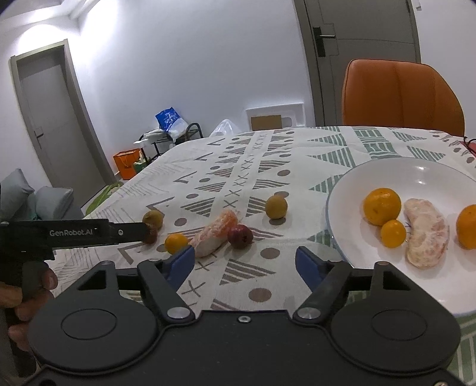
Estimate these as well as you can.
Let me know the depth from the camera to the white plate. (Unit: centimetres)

17.9 centimeters.

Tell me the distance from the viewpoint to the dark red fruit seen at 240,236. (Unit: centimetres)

21.5 centimeters.

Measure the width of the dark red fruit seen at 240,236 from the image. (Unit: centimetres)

2.4 centimeters.

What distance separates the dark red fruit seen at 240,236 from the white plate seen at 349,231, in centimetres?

10.4 centimeters.

